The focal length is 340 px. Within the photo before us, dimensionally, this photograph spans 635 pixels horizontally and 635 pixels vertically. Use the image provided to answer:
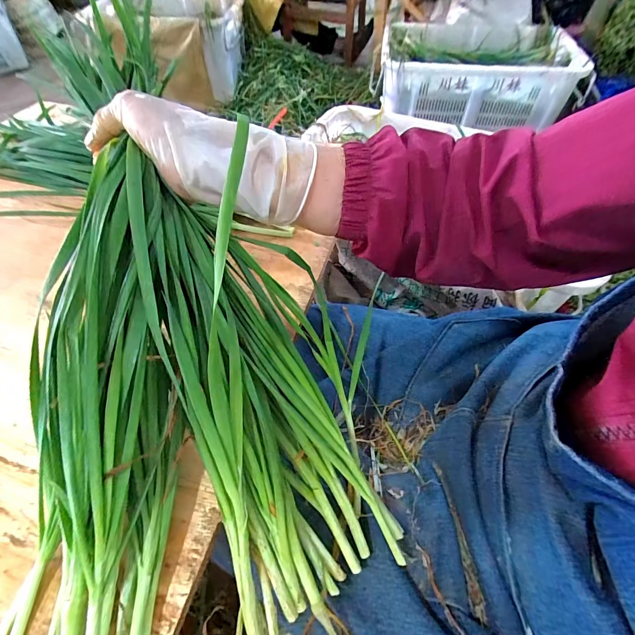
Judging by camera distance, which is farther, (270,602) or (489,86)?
(489,86)

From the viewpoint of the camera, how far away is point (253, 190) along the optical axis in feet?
0.810

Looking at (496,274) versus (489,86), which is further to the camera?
(489,86)

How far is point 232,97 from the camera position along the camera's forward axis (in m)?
1.514

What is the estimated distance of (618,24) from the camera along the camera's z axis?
3.578 feet

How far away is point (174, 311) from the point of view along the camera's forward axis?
215 mm

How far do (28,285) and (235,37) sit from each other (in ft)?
4.592

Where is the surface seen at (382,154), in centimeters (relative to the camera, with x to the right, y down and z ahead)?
(4.7, -11.8, 24.3)

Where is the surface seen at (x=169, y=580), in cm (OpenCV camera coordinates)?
(-9.1, 16.2, 20.8)

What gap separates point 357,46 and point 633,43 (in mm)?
1294

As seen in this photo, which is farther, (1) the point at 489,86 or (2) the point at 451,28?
(2) the point at 451,28

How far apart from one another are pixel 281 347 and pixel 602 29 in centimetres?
177.4

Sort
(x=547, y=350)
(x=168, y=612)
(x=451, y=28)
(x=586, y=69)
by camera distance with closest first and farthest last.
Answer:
1. (x=168, y=612)
2. (x=547, y=350)
3. (x=586, y=69)
4. (x=451, y=28)

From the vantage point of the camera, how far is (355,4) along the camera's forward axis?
5.224 feet

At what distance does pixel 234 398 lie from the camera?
23.0cm

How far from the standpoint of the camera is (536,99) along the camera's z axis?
1040 millimetres

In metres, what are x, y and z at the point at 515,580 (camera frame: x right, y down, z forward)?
(0.137, 0.182, 0.230)

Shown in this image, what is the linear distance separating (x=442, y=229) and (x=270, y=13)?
5.146 feet

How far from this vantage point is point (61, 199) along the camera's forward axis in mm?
430

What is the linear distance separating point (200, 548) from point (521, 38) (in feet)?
5.572

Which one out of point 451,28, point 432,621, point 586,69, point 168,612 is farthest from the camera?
point 451,28

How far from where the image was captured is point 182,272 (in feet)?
0.768

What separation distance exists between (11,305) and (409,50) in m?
1.352
